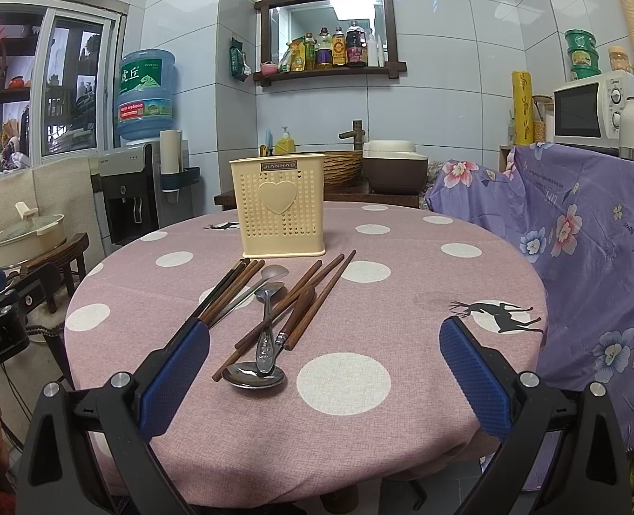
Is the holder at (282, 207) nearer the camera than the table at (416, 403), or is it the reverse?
Looking at the holder at (282, 207) and the table at (416, 403), what sits nearer the lens is the table.
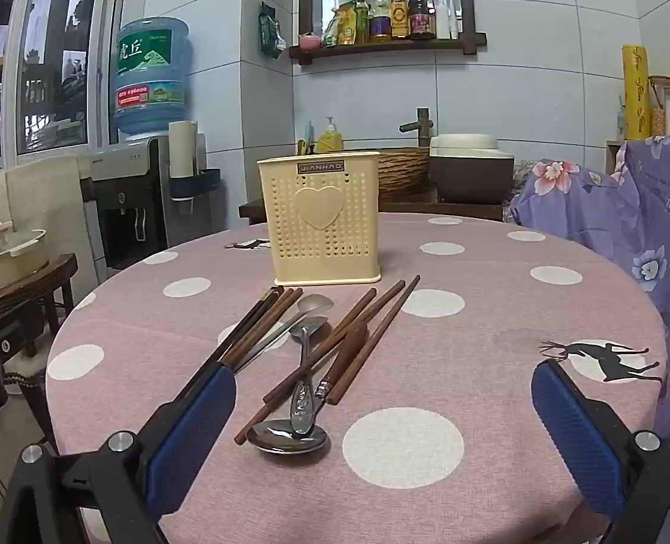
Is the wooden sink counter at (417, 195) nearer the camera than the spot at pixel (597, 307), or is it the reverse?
Looking at the wooden sink counter at (417, 195) and the spot at pixel (597, 307), what sits nearer the lens is the spot at pixel (597, 307).
